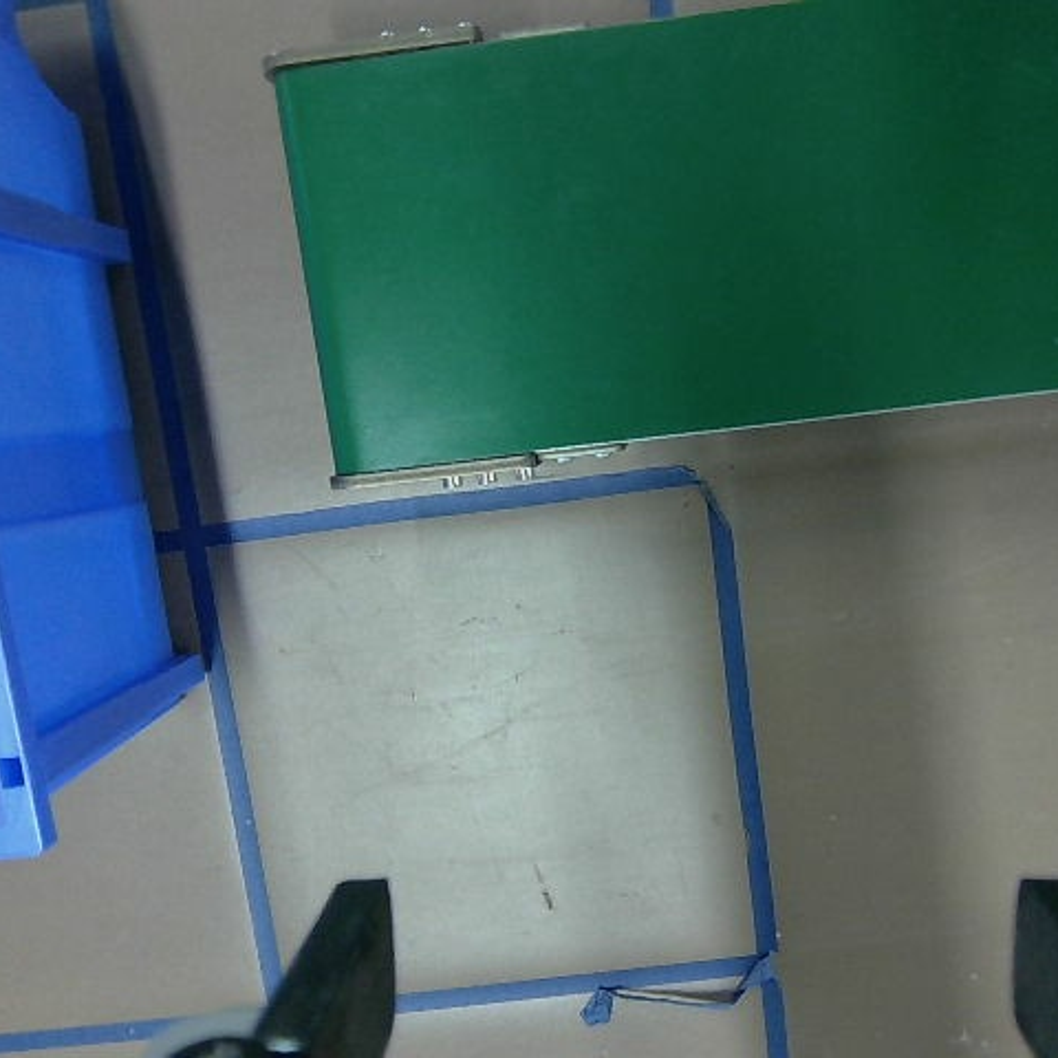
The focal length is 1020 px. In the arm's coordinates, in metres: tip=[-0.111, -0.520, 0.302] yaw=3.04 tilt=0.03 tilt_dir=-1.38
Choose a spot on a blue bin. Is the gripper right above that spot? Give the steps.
Blue bin: pixel (47, 649)
Spot straight below the gripper: (671, 598)
Error right in the image ≈ -0.229 m
Error up in the image ≈ 0.002 m
Image right, in the arm's axes = (cos(yaw), sin(yaw)) = (cos(3.04), sin(3.04)) = (-0.995, 0.101)
Image up, in the arm's axes = (-sin(yaw), cos(yaw)) = (-0.101, -0.995)
Move = error right × image right + error up × image up = -0.229 × (-0.995, 0.101) + 0.002 × (-0.101, -0.995) = (0.228, -0.025) m
New position = tip + move = (-0.111, -0.520) + (0.228, -0.025) = (0.117, -0.545) m
Length of the move = √(0.228² + (-0.025)²) = 0.229 m
Lined up (within 0.02 m)? 0.229 ≥ 0.02, so no
